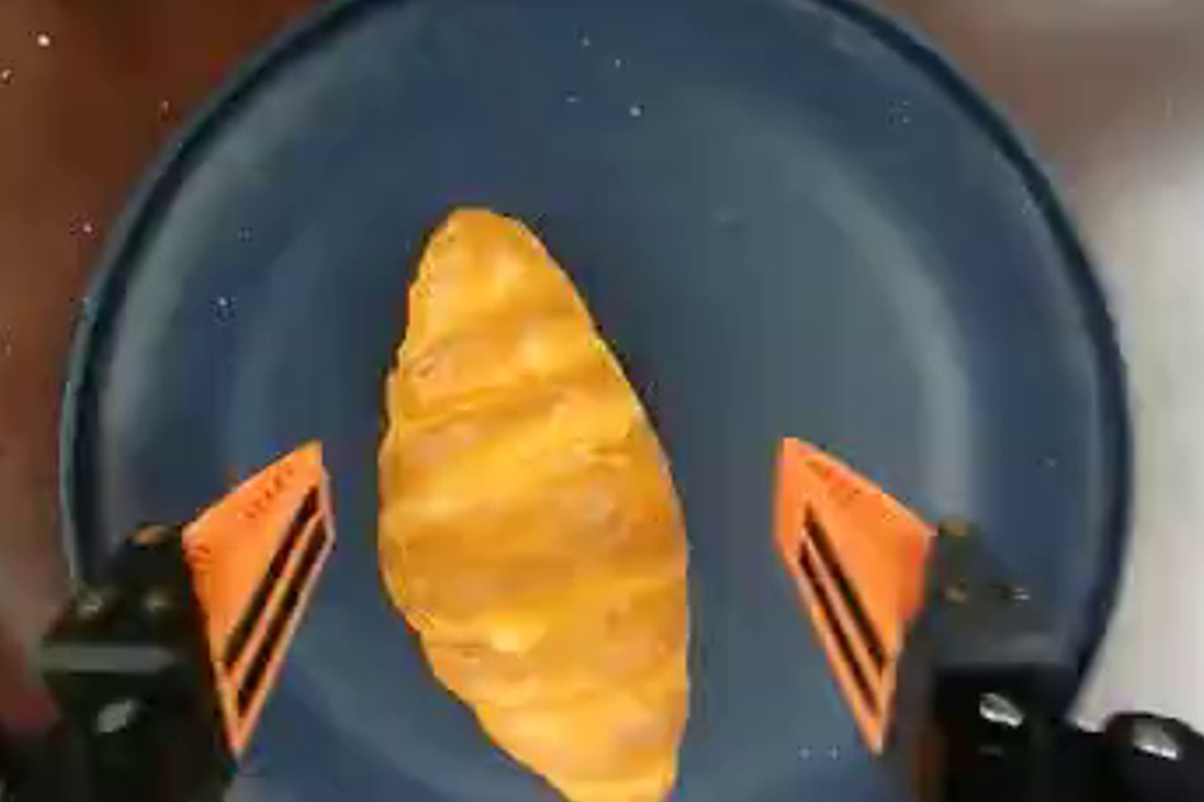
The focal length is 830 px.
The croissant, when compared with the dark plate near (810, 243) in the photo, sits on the left.
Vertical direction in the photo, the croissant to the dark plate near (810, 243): up.
